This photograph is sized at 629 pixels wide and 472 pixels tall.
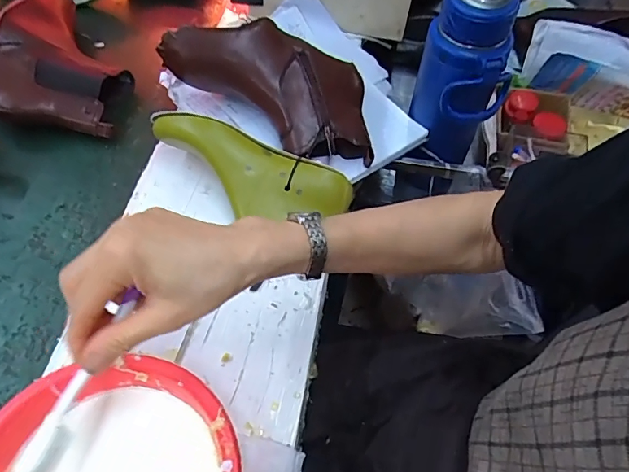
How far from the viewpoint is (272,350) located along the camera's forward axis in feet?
1.50

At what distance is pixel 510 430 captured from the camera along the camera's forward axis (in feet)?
0.98

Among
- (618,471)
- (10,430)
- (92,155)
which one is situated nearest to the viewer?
(618,471)

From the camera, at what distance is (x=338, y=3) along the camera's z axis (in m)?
0.70

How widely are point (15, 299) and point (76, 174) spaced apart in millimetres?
179

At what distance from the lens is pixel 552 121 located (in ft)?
2.16

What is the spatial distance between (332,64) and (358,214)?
12.11 inches

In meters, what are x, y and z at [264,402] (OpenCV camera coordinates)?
(-0.048, 0.157, 0.432)

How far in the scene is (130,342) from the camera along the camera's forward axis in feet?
0.96

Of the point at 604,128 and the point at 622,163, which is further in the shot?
the point at 604,128

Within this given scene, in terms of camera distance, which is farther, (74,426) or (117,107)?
(117,107)

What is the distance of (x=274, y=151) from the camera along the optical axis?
519mm

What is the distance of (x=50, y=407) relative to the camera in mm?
360

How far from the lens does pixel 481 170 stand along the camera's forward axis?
1.970ft

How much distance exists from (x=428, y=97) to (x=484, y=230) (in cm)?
27.8

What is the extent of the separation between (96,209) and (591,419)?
21.46 inches

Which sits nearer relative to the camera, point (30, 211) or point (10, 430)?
point (10, 430)

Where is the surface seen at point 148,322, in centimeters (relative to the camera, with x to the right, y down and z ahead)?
(-10.6, 5.5, 29.2)

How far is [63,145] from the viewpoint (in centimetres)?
62.3

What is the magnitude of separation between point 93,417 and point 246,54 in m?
0.42

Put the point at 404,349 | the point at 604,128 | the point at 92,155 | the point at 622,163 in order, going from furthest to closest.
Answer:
the point at 604,128 → the point at 92,155 → the point at 404,349 → the point at 622,163

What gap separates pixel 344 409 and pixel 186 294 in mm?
303

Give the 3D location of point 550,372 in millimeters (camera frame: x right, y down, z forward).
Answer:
(137, 79, 263)
